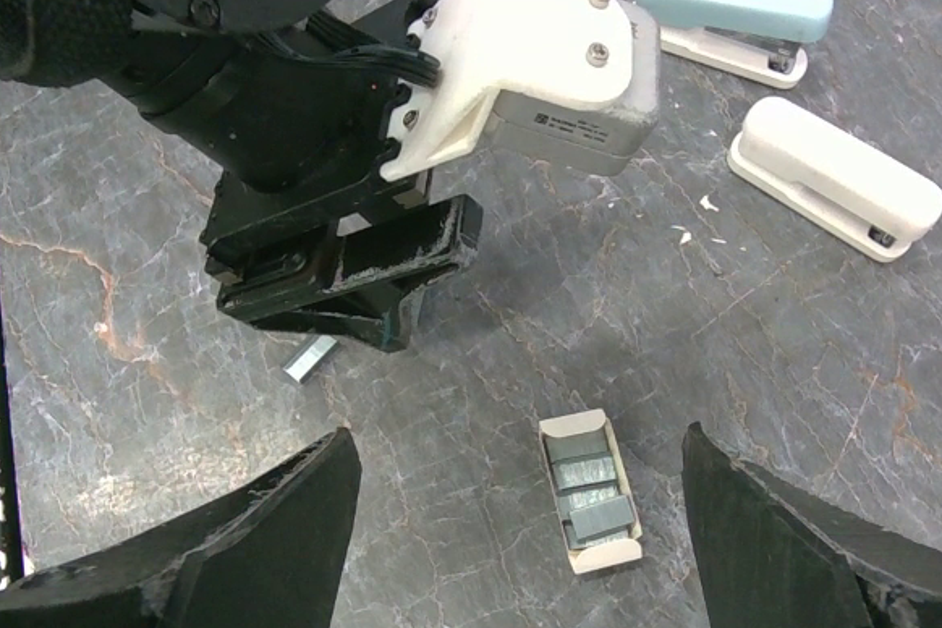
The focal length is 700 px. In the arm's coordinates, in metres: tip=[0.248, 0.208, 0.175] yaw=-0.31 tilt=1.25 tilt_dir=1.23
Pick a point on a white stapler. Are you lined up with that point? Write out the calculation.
White stapler: at (834, 173)
Going straight down, the gripper lands at: (488, 541)
Gap right in the picture: about 0.165 m
Gap up in the picture: about 0.171 m
Picture right, in the arm's axes = (cos(yaw), sin(yaw)) = (cos(-0.31), sin(-0.31)) = (0.952, -0.305)
Picture up, in the arm's axes = (-sin(yaw), cos(yaw)) = (0.305, 0.952)
Move = gap right * picture right + gap up * picture up = 0.165 * (0.952, -0.305) + 0.171 * (0.305, 0.952) = (0.209, 0.112) m
Goal = tip + move = (0.248, 0.208) + (0.209, 0.112) = (0.457, 0.320) m
Length of the move = sqrt(0.209^2 + 0.112^2) = 0.237 m
Lined up (within 0.02 m)? 0.237 >= 0.02, so no
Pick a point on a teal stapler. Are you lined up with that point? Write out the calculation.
Teal stapler: at (730, 16)
Going straight down, the gripper lands at: (488, 541)
Gap right in the picture: about 0.122 m
Gap up in the picture: about 0.267 m
Picture right, in the arm's axes = (cos(yaw), sin(yaw)) = (cos(-0.31), sin(-0.31)) = (0.952, -0.305)
Picture up, in the arm's axes = (-sin(yaw), cos(yaw)) = (0.305, 0.952)
Move = gap right * picture right + gap up * picture up = 0.122 * (0.952, -0.305) + 0.267 * (0.305, 0.952) = (0.198, 0.217) m
Goal = tip + move = (0.248, 0.208) + (0.198, 0.217) = (0.446, 0.425) m
Length of the move = sqrt(0.198^2 + 0.217^2) = 0.294 m
Lined up (within 0.02 m)? 0.294 >= 0.02, so no
